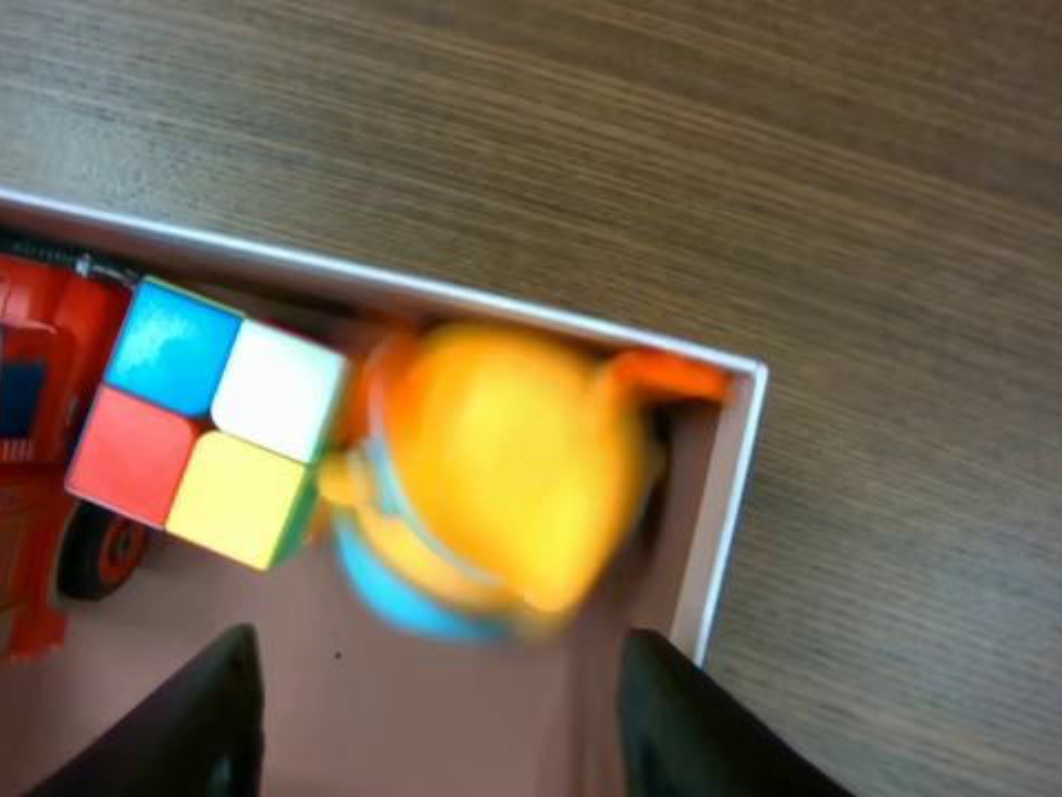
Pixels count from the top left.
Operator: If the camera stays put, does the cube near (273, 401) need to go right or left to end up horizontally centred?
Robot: right
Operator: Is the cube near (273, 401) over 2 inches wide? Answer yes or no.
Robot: no
